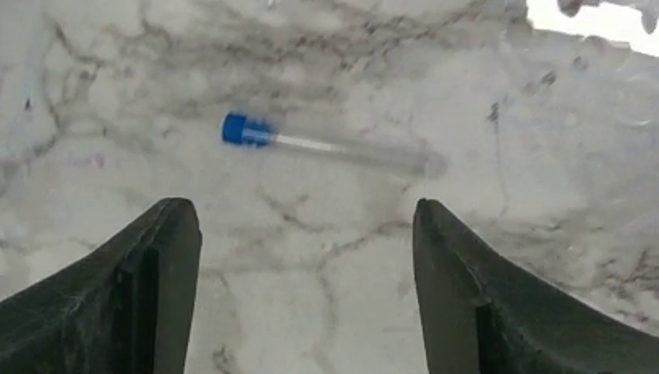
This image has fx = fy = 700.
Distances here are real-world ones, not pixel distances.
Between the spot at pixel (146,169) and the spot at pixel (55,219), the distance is 1.9in.
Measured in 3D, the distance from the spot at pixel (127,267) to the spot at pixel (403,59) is 7.2in.
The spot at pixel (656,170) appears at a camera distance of 10.1in.
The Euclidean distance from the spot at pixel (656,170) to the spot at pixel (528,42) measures 2.6in.
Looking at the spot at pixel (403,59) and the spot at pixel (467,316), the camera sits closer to the spot at pixel (467,316).
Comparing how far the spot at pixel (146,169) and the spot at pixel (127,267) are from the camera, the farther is the spot at pixel (146,169).
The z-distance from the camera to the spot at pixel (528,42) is 10.1in.
